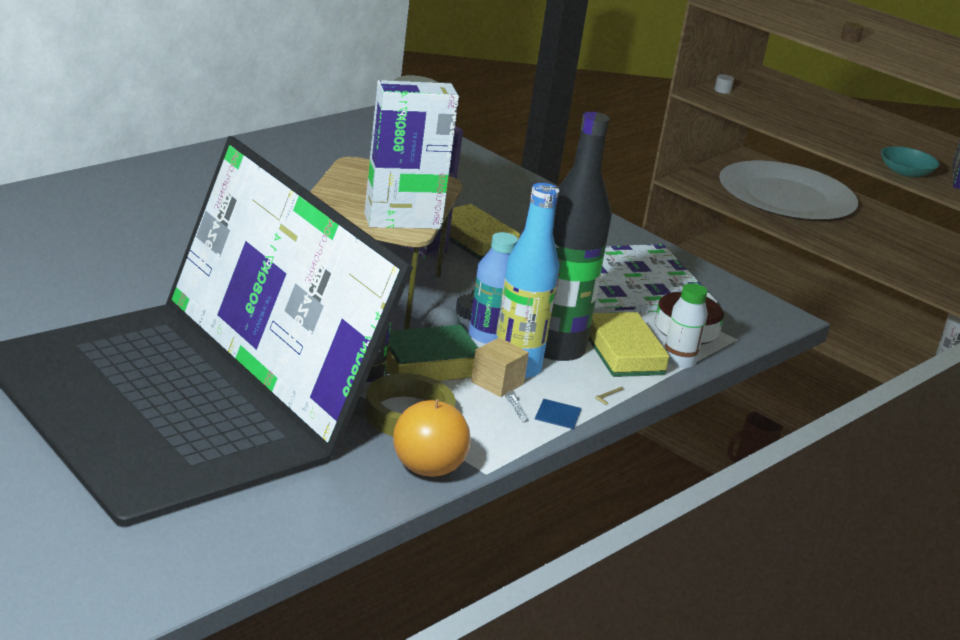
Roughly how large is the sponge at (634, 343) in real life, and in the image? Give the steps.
Physical size ≈ 8.3 cm
Endpoints: (592, 345), (660, 343)
Size in pixels = sqrt((660 - 592)^2 + (345 - 343)^2) = 68 px
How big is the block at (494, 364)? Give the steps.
Physical size ≈ 6.3 cm
Endpoints: (475, 355), (523, 379)
Size in pixels = sqrt((523 - 475)^2 + (379 - 355)^2) = 54 px
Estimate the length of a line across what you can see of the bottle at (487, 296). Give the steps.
Physical size ≈ 13.7 cm
Endpoints: (478, 340), (502, 233)
Size in pixels = sqrt((502 - 478)^2 + (340 - 233)^2) = 110 px
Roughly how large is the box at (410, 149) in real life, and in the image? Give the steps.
Physical size ≈ 17.4 cm
Endpoints: (403, 227), (418, 82)
Size in pixels = sqrt((418 - 403)^2 + (227 - 82)^2) = 146 px
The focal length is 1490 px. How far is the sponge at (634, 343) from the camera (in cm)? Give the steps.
Depth = focal length * physical size / size in pixels = 1490 * 8.3 / 68 = 181.9 cm
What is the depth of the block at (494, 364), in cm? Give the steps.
Depth = focal length * physical size / size in pixels = 1490 * 6.3 / 54 = 173.8 cm
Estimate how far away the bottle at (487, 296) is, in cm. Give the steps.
Depth = focal length * physical size / size in pixels = 1490 * 13.7 / 110 = 185.6 cm
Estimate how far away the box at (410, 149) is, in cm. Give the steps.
Depth = focal length * physical size / size in pixels = 1490 * 17.4 / 146 = 177.6 cm
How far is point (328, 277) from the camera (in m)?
1.569
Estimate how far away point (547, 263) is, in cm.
168.6
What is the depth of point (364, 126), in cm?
237.9
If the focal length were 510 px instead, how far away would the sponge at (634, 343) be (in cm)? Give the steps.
Depth = focal length * physical size / size in pixels = 510 * 8.3 / 68 = 62.2 cm
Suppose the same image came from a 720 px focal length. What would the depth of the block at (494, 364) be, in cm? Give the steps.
Depth = focal length * physical size / size in pixels = 720 * 6.3 / 54 = 84.0 cm
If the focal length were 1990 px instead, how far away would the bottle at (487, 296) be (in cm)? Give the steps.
Depth = focal length * physical size / size in pixels = 1990 * 13.7 / 110 = 247.8 cm
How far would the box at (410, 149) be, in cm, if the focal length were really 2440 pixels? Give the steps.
Depth = focal length * physical size / size in pixels = 2440 * 17.4 / 146 = 290.8 cm
